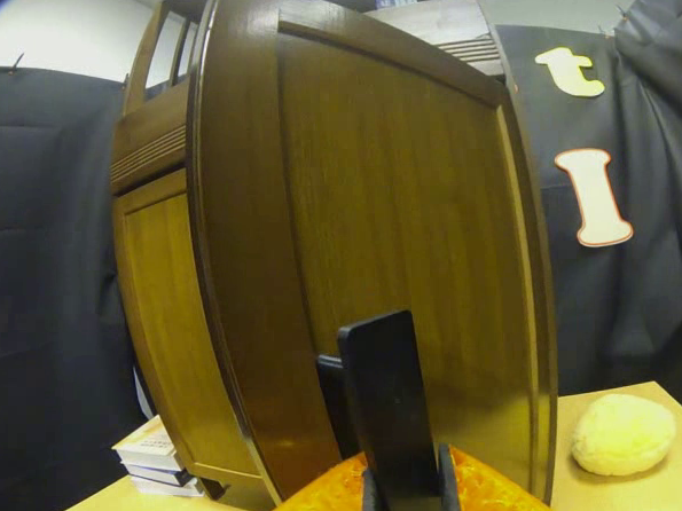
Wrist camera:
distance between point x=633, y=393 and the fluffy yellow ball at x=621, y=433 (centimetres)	36.5
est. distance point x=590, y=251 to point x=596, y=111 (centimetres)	54.2
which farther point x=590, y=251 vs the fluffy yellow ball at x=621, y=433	point x=590, y=251
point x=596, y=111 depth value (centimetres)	90.0
